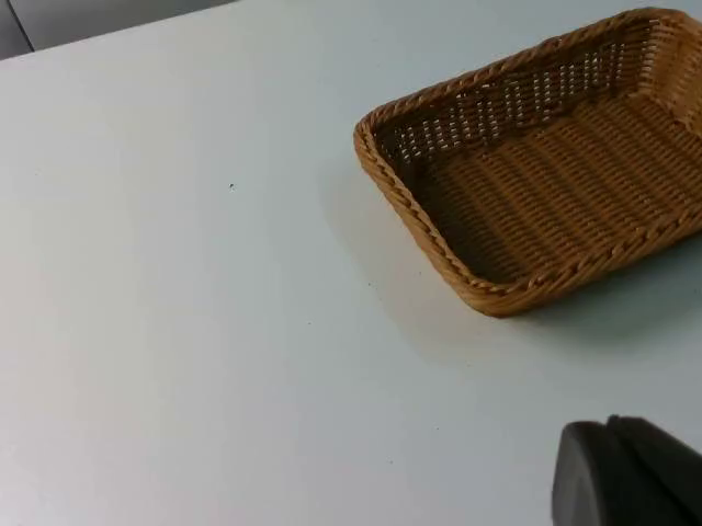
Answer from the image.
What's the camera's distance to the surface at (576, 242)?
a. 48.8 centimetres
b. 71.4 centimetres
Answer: a
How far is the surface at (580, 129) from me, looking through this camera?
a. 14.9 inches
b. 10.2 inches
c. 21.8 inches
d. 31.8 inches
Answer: c
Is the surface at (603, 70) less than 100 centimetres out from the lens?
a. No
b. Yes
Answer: b
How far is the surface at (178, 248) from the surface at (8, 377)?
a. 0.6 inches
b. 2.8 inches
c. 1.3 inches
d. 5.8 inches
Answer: d
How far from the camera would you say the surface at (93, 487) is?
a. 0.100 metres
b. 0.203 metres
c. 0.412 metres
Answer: c
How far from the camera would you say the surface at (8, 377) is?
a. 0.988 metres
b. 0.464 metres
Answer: b
